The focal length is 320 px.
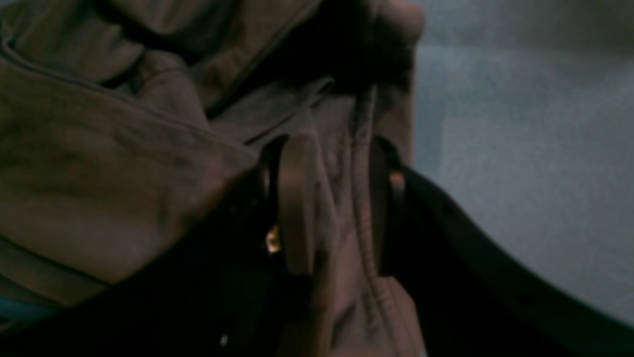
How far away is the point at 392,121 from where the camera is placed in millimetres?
149

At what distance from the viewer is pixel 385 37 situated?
120 millimetres

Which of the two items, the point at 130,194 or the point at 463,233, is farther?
the point at 130,194

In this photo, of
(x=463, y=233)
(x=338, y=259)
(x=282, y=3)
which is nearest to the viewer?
(x=463, y=233)

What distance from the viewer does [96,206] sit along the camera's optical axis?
0.134 m

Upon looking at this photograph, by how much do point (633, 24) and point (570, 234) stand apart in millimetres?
102

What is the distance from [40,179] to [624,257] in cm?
26.2

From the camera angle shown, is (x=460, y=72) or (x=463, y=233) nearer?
(x=463, y=233)

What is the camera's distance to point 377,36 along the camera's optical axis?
0.120 meters

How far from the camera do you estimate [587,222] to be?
0.147 metres

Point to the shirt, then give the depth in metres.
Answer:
[79,141], 0.127 metres

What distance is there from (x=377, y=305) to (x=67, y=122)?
0.150 metres

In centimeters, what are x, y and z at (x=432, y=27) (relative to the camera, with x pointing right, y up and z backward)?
(5.5, 7.1, -14.8)

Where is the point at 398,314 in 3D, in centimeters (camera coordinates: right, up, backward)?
(4.0, -6.5, -15.3)

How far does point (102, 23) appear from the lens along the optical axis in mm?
126

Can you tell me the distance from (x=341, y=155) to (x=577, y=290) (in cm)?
13.4

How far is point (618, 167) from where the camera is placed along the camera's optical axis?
143 millimetres

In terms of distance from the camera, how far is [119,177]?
130 mm
